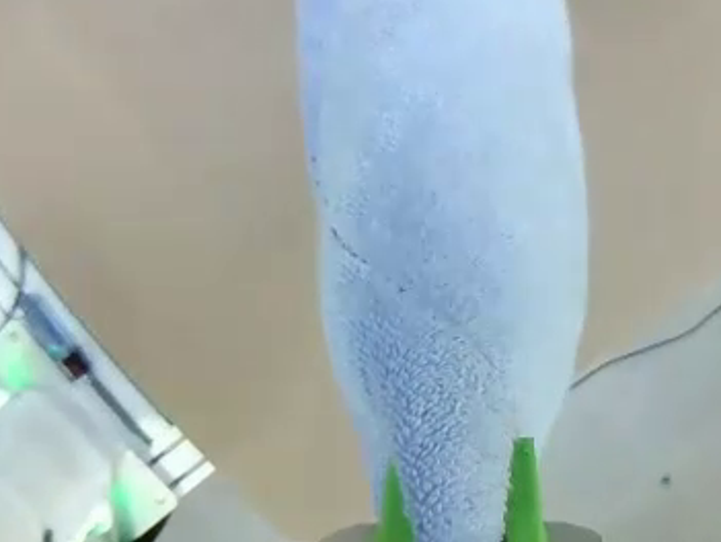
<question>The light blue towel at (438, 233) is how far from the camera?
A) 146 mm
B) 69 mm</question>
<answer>A</answer>
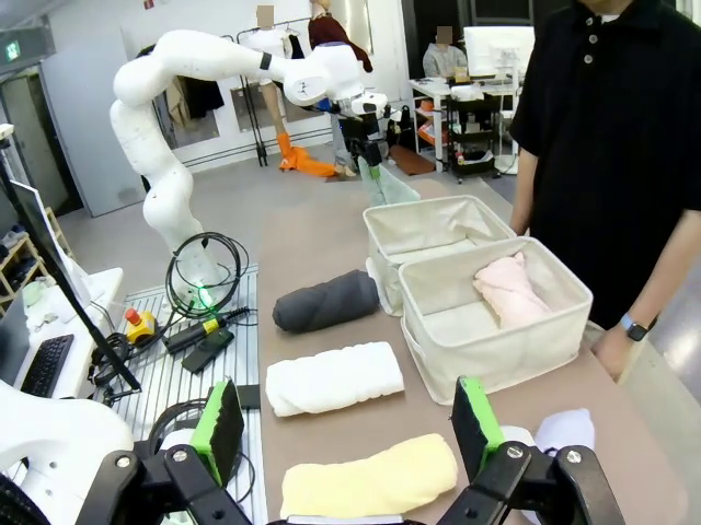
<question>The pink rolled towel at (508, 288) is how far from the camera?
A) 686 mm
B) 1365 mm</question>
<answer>A</answer>
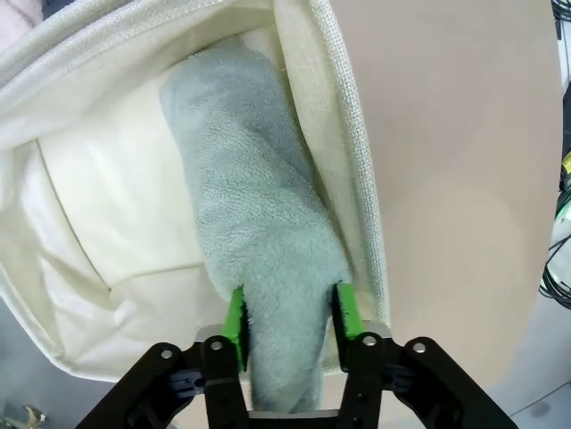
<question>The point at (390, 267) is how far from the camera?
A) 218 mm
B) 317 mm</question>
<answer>B</answer>
